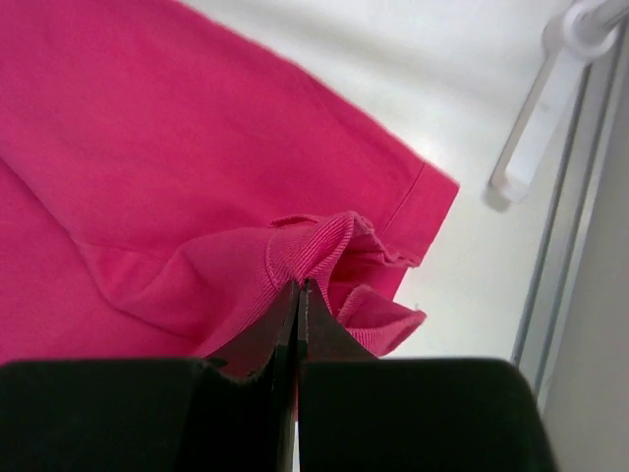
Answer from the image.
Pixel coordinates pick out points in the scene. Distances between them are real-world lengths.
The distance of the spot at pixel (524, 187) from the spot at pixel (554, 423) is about 246 mm.
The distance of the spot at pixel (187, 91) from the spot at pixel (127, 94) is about 48 mm.
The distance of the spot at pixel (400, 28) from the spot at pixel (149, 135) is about 253 mm.
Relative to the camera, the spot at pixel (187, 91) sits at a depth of 333 mm.
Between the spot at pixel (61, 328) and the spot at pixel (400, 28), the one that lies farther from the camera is the spot at pixel (400, 28).
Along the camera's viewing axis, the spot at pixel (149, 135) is 322 mm out.
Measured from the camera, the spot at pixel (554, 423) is 396 mm away.
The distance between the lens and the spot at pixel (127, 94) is 321 mm.
